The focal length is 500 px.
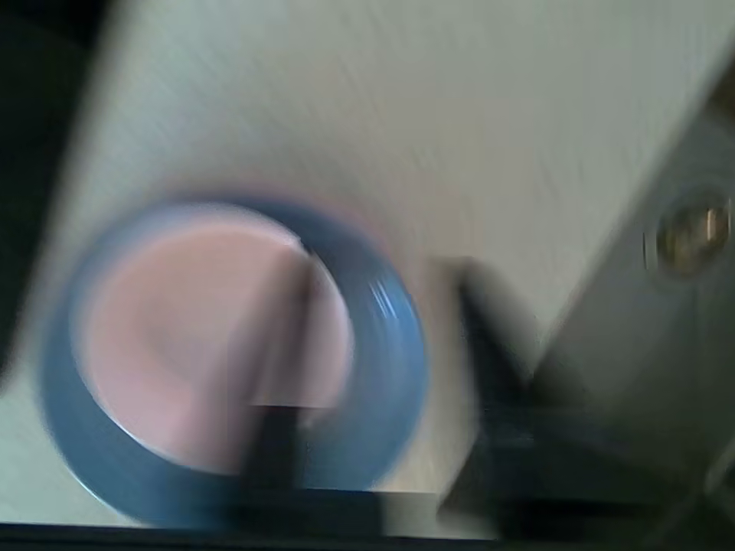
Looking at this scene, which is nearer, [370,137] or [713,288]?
[370,137]

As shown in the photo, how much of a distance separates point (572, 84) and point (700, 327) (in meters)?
0.458

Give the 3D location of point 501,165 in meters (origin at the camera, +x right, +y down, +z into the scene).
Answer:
(0.074, -0.061, 0.280)

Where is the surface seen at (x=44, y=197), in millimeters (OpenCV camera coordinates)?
(-158, -39, 234)

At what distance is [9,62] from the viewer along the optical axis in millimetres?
212

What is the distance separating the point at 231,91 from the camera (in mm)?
239

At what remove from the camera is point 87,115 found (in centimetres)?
22.7

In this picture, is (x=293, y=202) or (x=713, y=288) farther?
(x=713, y=288)

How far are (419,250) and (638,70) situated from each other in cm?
15.5

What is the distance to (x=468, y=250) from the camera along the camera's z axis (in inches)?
11.44

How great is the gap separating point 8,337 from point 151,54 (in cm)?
16.6

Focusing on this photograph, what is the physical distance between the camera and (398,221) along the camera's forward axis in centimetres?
27.7

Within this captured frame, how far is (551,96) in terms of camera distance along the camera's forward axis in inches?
10.81

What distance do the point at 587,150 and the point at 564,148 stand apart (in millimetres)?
15

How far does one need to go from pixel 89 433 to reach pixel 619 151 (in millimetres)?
333

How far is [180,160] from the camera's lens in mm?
242

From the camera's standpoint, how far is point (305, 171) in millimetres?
257

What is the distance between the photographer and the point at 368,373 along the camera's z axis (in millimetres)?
290

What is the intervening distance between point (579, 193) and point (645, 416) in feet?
1.494

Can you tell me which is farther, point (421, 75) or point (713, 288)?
point (713, 288)

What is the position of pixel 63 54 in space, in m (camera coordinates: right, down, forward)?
(-0.137, -0.100, 0.216)
